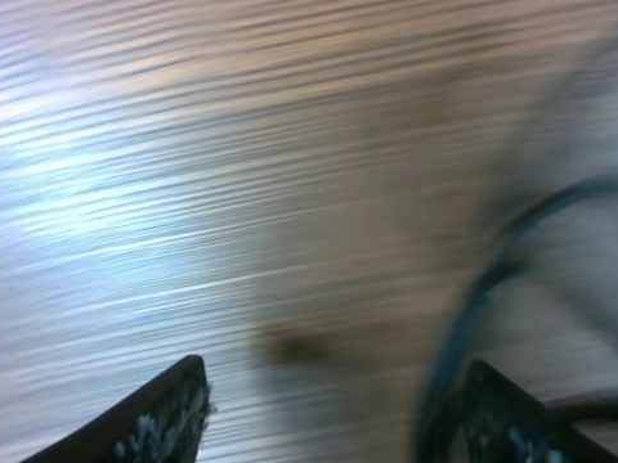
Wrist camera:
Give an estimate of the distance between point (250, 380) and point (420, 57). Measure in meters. approx 0.105 m
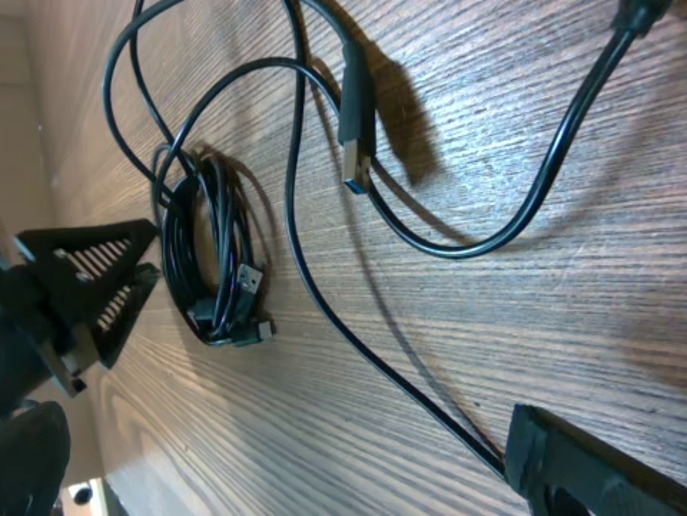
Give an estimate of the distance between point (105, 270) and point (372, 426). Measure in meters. approx 0.177 m
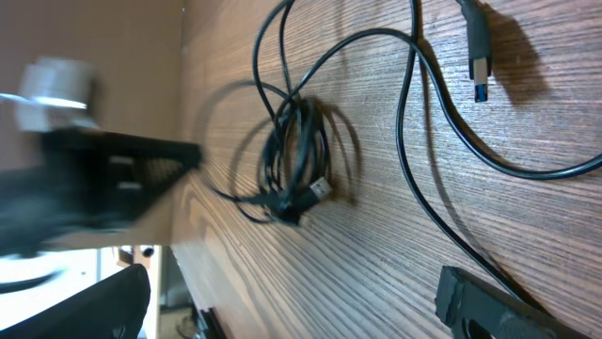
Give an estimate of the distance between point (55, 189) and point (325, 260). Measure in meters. approx 0.189 m
